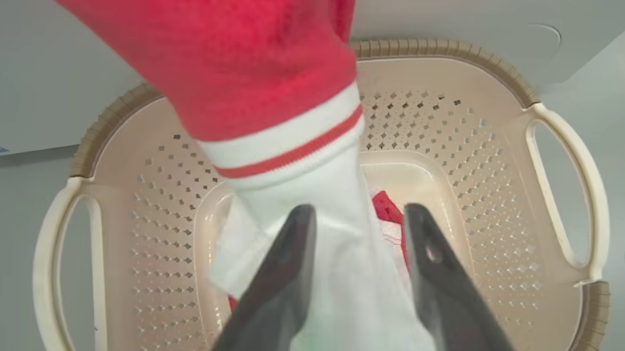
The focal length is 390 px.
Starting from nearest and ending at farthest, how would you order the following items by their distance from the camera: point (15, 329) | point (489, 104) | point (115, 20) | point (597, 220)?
1. point (115, 20)
2. point (597, 220)
3. point (489, 104)
4. point (15, 329)

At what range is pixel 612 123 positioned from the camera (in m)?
0.38

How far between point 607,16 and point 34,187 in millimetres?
497

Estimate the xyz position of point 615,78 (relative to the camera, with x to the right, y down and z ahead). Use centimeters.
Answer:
(33.6, -10.6, 39.2)

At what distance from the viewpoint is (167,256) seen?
11.34 inches

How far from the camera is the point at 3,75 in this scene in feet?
0.78

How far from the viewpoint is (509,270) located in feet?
0.85

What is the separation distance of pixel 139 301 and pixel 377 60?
0.686 feet

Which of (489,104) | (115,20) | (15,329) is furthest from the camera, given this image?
(15,329)

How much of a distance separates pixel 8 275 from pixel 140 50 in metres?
0.34

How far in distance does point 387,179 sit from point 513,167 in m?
0.12

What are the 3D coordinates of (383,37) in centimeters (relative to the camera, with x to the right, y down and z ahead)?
(4.7, -9.1, 25.0)

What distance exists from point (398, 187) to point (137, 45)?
10.72 inches

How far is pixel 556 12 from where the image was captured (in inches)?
9.84

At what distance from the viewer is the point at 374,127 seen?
31.8 cm

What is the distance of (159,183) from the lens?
10.71 inches

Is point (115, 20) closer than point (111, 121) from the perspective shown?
Yes

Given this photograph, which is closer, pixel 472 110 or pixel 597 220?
pixel 597 220

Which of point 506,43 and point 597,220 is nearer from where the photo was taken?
point 597,220

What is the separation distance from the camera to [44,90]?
0.26 m

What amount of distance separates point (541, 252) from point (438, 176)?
0.398 feet

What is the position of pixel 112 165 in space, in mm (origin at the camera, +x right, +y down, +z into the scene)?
(-115, -6, 241)

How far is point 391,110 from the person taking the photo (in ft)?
0.98
